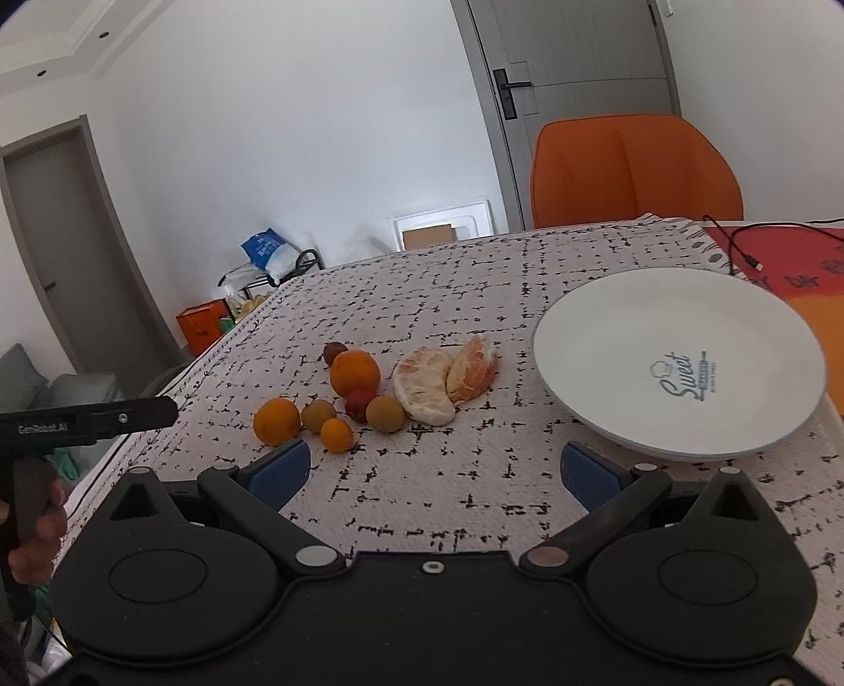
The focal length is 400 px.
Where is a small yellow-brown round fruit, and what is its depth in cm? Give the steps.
Pixel: (385, 413)
Endpoints: (385, 396), (385, 432)
Apparent size = 432 - 396 = 36 px
Physical size ≈ 2.5 cm
Depth = focal length · physical size / apparent size = 400 · 2.5 / 36 = 27.8 cm
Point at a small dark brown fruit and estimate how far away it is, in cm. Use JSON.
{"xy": [358, 399], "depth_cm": 28.4}
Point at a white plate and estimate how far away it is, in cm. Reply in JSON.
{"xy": [696, 365], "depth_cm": 23.2}
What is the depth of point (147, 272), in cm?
219.7
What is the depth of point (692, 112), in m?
1.107
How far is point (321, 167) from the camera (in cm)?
175.8
